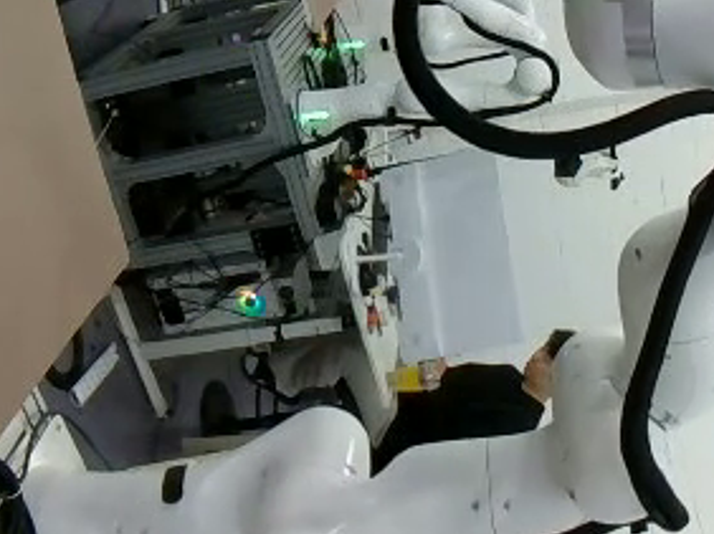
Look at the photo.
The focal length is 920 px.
Tell me how much more distant the surface at (x=538, y=239) is than the surface at (x=160, y=39). In m, please.
1.18
Tell me how much more distant the surface at (x=110, y=99) is than the surface at (x=34, y=135). In m, please.
1.80
Tell me how much more distant the surface at (x=264, y=363) is than the surface at (x=219, y=337). In m, please.
0.43
Depth to the surface at (x=206, y=287), please. In m, please.
2.75
How far is the surface at (x=538, y=239) to the surface at (x=160, y=39)? In m, please.
1.91
